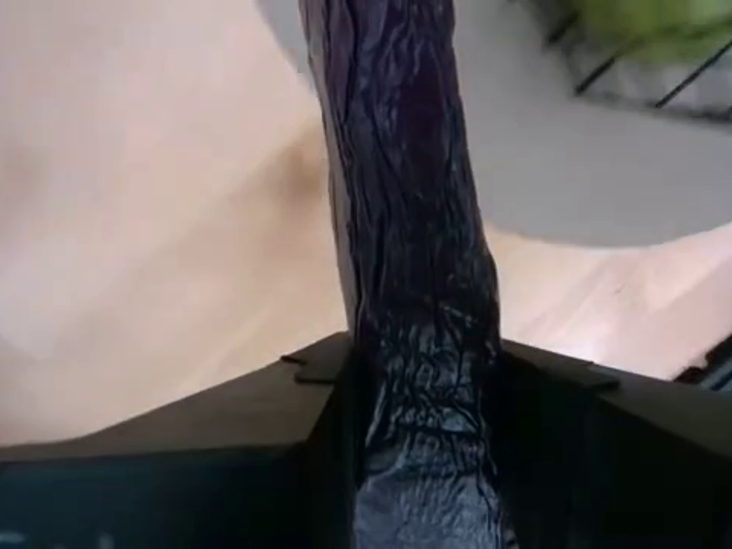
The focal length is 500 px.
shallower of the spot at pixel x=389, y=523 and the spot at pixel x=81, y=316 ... spot at pixel x=389, y=523
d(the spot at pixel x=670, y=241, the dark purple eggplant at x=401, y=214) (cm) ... 23
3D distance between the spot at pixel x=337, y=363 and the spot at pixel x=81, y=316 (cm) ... 16
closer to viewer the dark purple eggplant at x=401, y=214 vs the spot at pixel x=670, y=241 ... dark purple eggplant at x=401, y=214
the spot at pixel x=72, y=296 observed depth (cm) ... 19
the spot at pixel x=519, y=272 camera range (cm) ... 24
